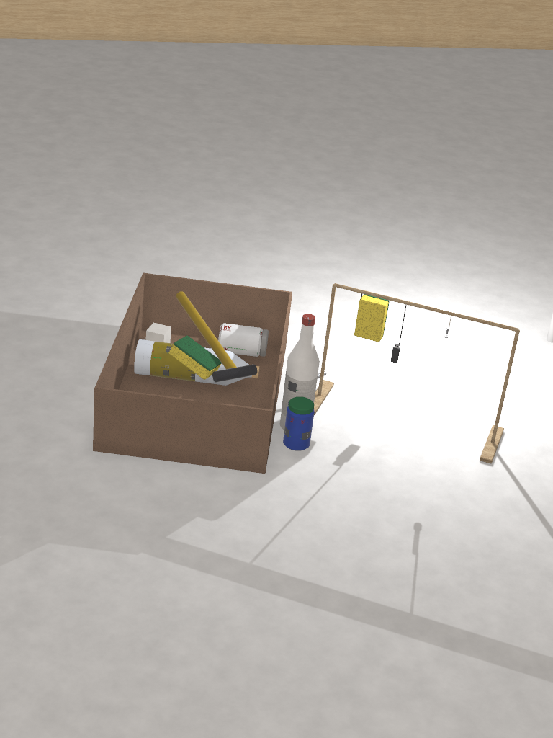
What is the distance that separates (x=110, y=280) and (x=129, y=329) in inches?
19.97

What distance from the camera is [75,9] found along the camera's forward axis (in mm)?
5533

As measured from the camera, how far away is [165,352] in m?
3.05

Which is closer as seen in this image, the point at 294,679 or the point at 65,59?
the point at 294,679

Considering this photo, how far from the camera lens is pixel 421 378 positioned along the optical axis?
3229 millimetres

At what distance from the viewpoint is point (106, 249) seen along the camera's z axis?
3.72 m

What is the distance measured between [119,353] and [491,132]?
262.8 centimetres

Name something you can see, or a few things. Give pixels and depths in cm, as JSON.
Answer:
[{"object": "cube", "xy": [158, 333], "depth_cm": 319.0}, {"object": "sponge", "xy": [195, 357], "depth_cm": 297.0}]

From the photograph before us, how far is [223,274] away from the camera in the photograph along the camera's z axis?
3652mm

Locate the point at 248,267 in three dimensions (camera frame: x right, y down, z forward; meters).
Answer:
(-0.087, -0.311, 3.711)

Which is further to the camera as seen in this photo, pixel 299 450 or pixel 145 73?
pixel 145 73

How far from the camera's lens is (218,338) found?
3.30 meters

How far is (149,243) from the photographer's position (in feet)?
12.41

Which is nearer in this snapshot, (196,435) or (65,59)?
(196,435)

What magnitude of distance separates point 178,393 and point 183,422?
31.5 cm

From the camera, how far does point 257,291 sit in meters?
3.22

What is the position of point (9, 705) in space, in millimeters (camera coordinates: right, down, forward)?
(-464, 583, 2110)

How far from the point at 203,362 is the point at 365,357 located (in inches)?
20.95
